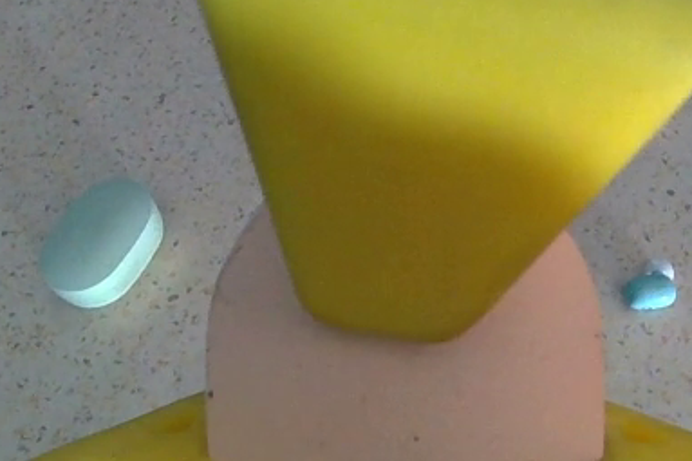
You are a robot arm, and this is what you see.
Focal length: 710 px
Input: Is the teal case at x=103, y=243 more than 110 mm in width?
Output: no
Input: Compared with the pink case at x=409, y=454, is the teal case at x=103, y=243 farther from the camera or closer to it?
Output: farther
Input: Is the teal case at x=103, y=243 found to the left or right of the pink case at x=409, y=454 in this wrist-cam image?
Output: left
